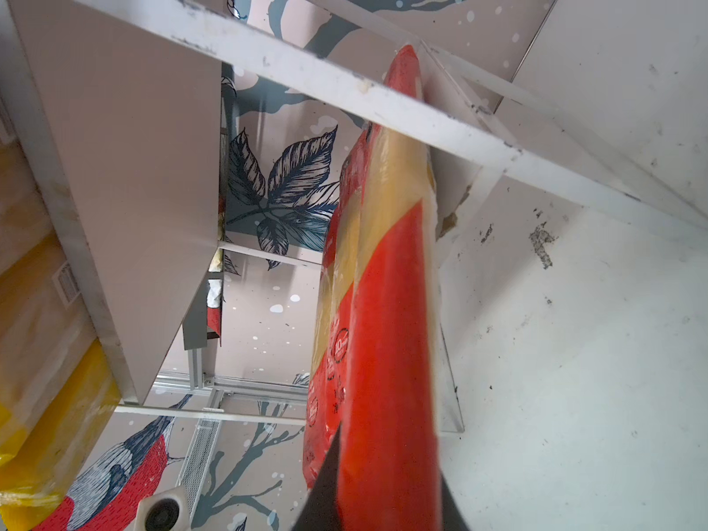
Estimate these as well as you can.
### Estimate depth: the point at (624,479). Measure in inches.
7.0 inches

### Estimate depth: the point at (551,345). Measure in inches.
9.8 inches

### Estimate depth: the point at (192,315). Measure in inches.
20.2 inches

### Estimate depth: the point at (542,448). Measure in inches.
9.4 inches

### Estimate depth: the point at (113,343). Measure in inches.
8.3 inches

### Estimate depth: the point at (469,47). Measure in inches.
15.6 inches

